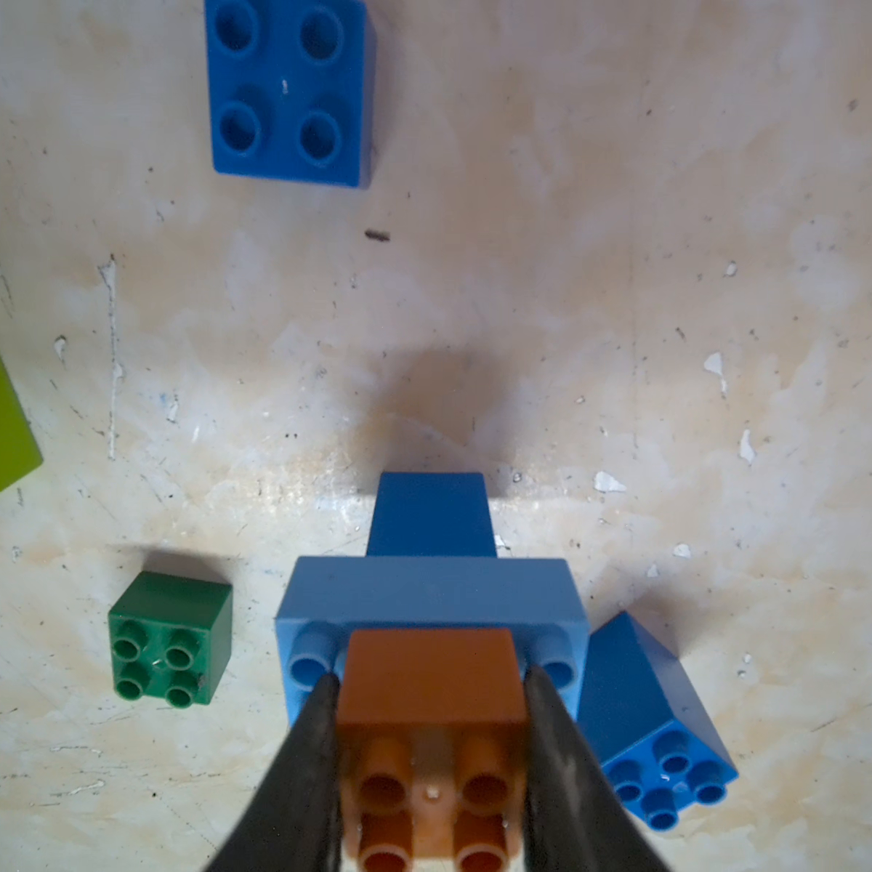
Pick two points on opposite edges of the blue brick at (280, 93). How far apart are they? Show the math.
Real size ≈ 3.3 cm
Opposite edges: (209, 93), (372, 93)
Apparent size = 372 − 209 = 163 px
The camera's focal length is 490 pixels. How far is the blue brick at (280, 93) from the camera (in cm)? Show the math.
Depth = focal length × real size / apparent size = 490 × 3.3 / 163 = 9.9 cm
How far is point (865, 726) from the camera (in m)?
0.185
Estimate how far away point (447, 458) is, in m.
0.150
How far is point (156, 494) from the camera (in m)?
0.157
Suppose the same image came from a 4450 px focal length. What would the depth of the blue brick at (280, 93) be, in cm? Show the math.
Depth = focal length × real size / apparent size = 4450 × 3.3 / 163 = 90.1 cm
